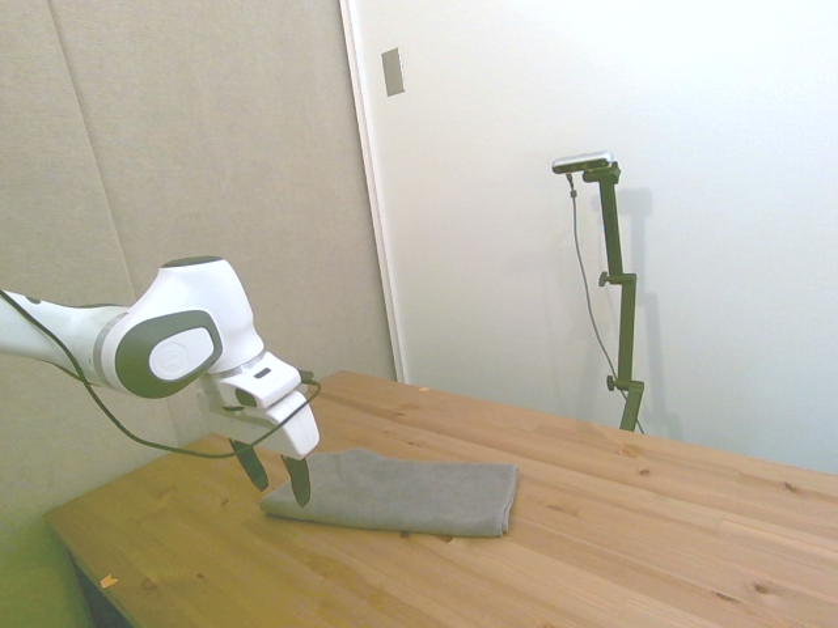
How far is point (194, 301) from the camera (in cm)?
56.6
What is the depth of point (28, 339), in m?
0.533
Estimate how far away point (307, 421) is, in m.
0.623
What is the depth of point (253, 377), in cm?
61.5
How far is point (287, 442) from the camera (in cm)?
61.9
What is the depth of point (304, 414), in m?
0.621
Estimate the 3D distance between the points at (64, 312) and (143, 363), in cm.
13.6
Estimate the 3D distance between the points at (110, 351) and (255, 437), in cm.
21.1
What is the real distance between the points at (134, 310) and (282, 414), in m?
0.193
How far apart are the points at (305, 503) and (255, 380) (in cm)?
19.7
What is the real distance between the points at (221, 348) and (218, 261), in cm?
10.0
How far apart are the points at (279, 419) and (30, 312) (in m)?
0.276
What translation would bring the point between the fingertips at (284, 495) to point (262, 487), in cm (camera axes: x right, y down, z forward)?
-3.7, -0.5, 1.8
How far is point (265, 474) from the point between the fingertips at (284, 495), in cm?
4.6
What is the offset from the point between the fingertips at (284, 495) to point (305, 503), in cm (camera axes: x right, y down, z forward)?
3.6, 0.0, -3.1
